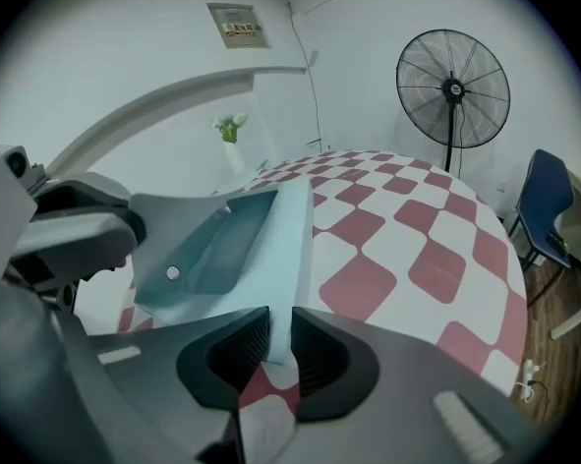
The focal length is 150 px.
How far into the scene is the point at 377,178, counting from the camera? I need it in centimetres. 33.9 centimetres
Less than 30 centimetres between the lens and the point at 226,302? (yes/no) yes
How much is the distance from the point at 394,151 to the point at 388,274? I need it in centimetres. 154.8 centimetres
